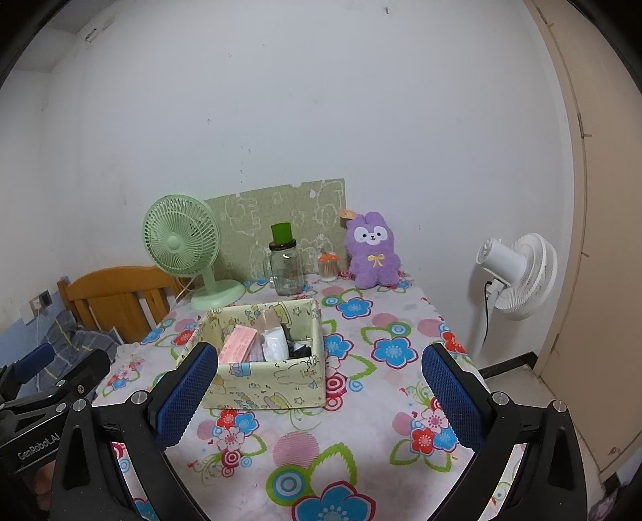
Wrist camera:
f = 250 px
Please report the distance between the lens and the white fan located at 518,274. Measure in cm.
56.2

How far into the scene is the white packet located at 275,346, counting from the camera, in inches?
13.6

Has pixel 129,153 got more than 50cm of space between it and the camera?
Yes

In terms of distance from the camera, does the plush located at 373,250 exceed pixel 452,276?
No

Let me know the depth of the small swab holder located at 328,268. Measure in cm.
68.7

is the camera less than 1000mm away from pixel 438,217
Yes

